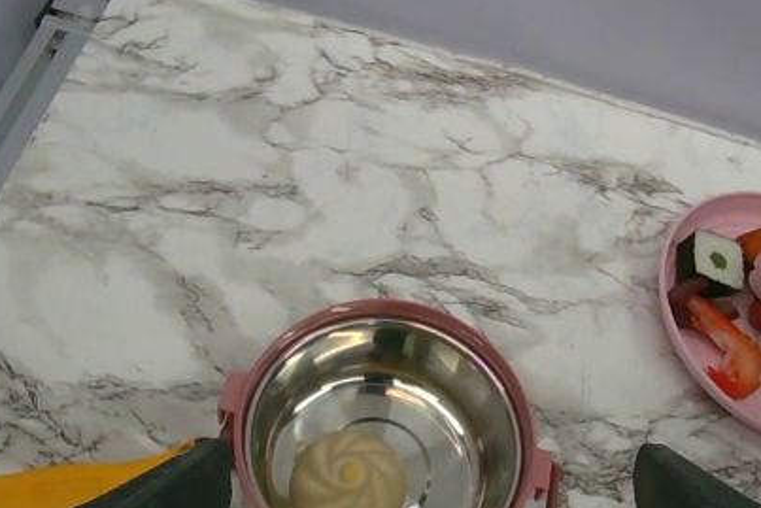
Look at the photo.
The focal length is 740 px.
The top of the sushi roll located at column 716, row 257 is 3.4 centimetres above the table.
